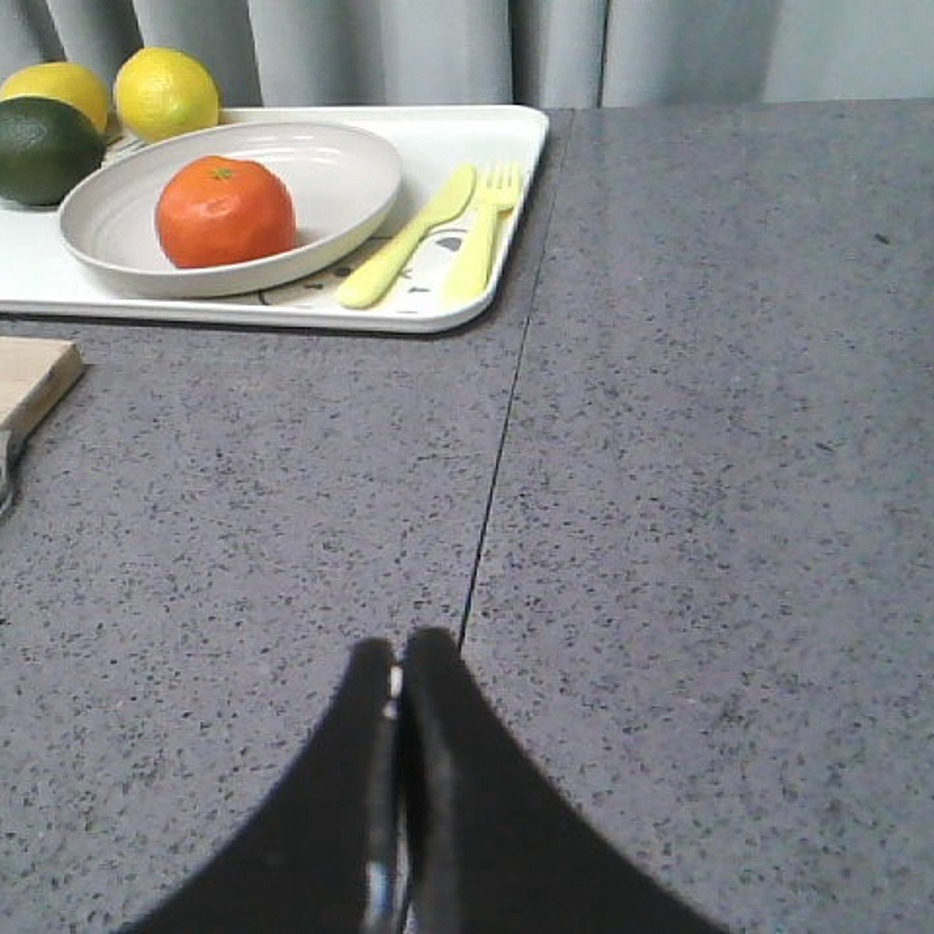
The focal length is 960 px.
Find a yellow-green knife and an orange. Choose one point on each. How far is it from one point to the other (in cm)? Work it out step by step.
Yellow-green knife: pixel (374, 277), depth: about 50.0 cm
Orange: pixel (222, 213), depth: about 47.9 cm
Difference in the image plane: about 8.0 cm
Depth difference = 50.0 - 47.9 = 2.1 cm
Straight-line distance = sqrt(difference in the image plane^2 + depth difference^2) = sqrt(8.0^2 + 2.1^2) = 8.3 cm
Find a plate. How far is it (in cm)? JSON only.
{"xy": [339, 174], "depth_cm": 61.4}
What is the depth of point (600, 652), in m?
0.31
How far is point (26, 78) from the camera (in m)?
0.65
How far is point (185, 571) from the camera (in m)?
0.36
